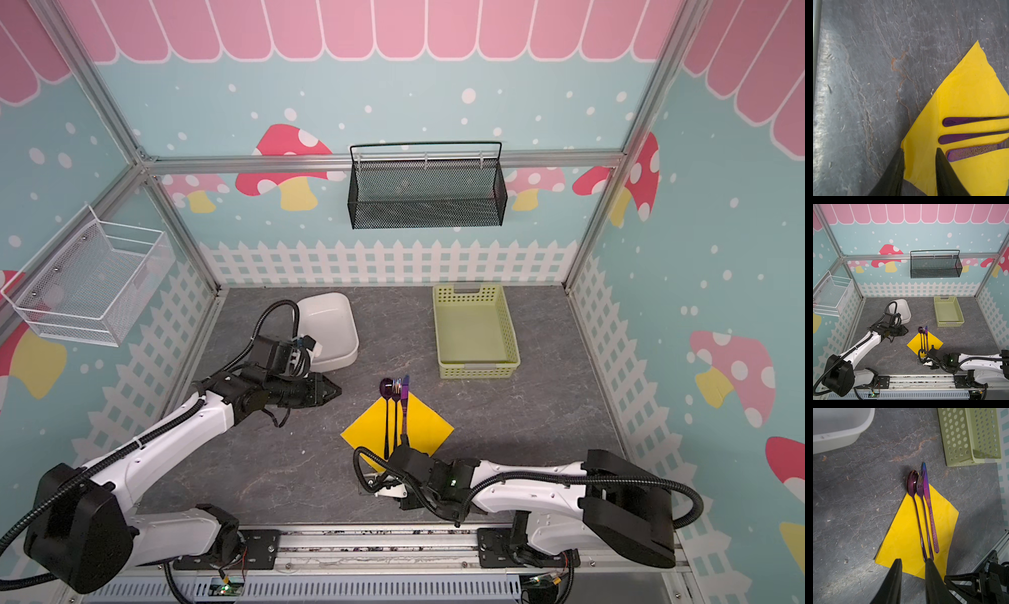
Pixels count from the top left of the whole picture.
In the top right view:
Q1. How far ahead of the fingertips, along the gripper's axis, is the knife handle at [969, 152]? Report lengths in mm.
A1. 41 millimeters.

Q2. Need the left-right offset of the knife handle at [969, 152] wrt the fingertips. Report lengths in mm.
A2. Right: 72 millimeters.

